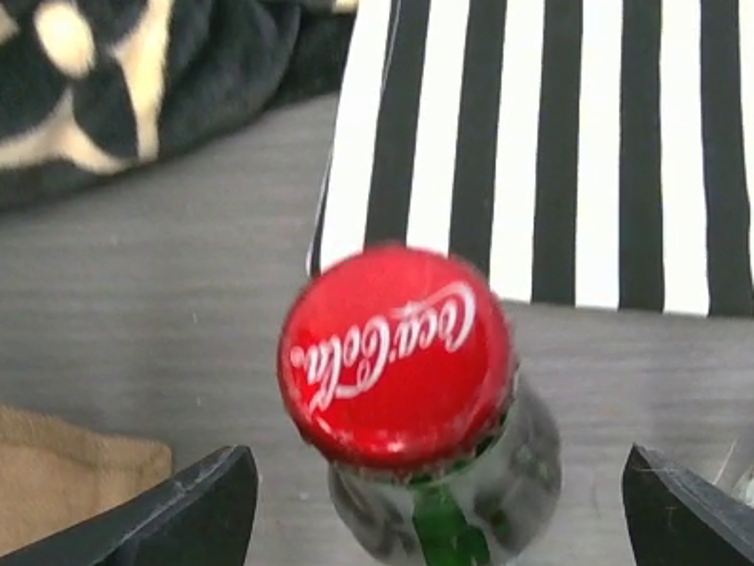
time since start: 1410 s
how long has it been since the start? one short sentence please it's been 1410 s since the start.
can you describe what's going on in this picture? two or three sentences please a bottle with a red coca-cola cap stands on a greyish wood-look surface, between two dark gripper fingers. behind it is something with black and white stripes, and there's a dark fabric with a cream pattern at the top left. a bit of brown material shows at the lower left.
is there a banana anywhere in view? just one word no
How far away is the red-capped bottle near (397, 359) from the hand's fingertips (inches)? 2.8
